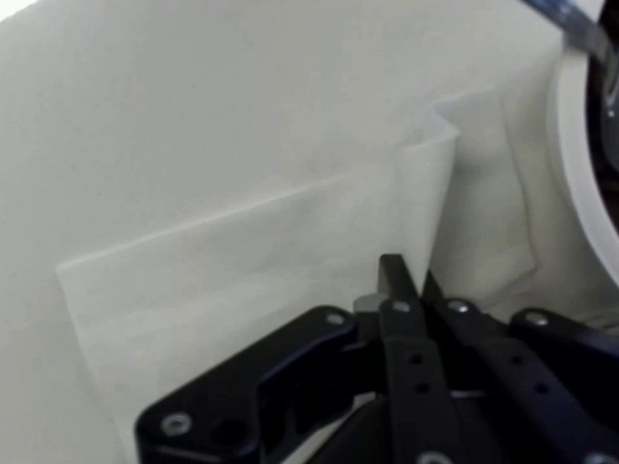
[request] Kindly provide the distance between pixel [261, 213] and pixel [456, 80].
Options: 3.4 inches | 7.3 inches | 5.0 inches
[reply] 3.4 inches
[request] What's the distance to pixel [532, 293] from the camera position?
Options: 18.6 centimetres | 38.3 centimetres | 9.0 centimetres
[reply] 18.6 centimetres
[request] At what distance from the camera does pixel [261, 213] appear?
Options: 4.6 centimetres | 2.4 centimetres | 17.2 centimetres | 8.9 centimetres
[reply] 17.2 centimetres
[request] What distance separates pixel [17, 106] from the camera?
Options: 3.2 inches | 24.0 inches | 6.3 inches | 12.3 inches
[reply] 6.3 inches
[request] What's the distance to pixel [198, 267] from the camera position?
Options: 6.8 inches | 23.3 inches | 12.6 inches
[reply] 6.8 inches
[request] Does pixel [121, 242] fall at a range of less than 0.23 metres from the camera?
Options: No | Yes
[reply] Yes
